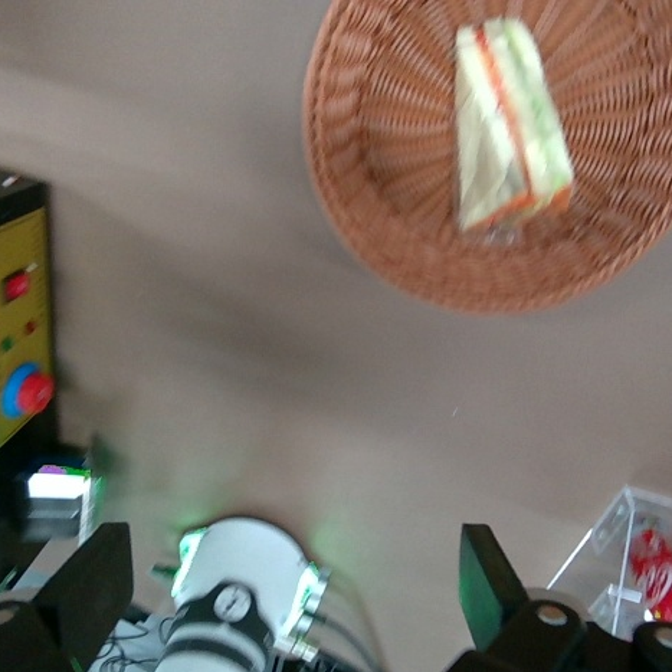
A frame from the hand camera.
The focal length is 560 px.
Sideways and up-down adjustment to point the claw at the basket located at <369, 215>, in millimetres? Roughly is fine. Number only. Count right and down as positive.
37, -115
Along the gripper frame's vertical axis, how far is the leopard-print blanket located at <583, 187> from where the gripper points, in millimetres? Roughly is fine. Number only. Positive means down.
Leopard-print blanket not visible.
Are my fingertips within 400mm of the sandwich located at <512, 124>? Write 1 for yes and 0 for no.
1
